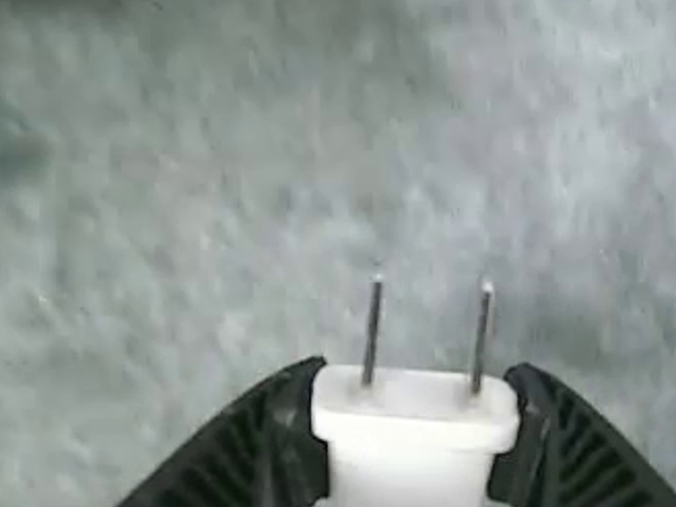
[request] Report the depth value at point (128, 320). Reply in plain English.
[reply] Judging by eye, point (128, 320) is 198 mm from the camera.
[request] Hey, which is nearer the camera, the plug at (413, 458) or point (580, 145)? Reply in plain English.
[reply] Of the plug at (413, 458) and point (580, 145), nearest the camera position is the plug at (413, 458).
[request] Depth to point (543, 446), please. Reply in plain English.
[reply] Judging by eye, point (543, 446) is 115 mm from the camera.
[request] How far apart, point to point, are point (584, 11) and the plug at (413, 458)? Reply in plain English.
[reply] distance from point (584, 11) to the plug at (413, 458) is roughly 131 mm
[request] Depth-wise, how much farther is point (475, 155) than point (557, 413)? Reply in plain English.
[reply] With point (557, 413) set to zero depth, point (475, 155) sits at 90 mm.
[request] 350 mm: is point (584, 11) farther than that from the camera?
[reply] nope
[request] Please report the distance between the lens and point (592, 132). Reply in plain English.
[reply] The distance between the lens and point (592, 132) is 213 mm.
